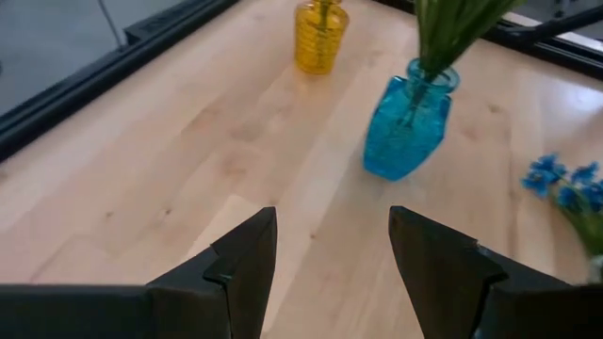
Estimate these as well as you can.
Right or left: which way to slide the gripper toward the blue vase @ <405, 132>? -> In this image, the blue vase @ <405, 132> sits on the gripper's right.
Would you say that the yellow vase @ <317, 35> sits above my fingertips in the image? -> Yes.
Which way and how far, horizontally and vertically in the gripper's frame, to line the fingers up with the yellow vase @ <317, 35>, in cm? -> The sideways and vertical offset from the gripper's axis to the yellow vase @ <317, 35> is 0.6 centimeters right and 9.0 centimeters up.
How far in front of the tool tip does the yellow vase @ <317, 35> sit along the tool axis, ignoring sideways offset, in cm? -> The approach depth from the fingertips to the yellow vase @ <317, 35> is about 35.5 centimeters.
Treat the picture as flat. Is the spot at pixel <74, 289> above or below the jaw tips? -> In the picture, the spot at pixel <74, 289> is below the jaw tips.
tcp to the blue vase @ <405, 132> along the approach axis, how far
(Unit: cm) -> Moving straight along its axis, the tool tip reaches the level of the blue vase @ <405, 132> after 19.2 centimeters.
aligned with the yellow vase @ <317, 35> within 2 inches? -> No.
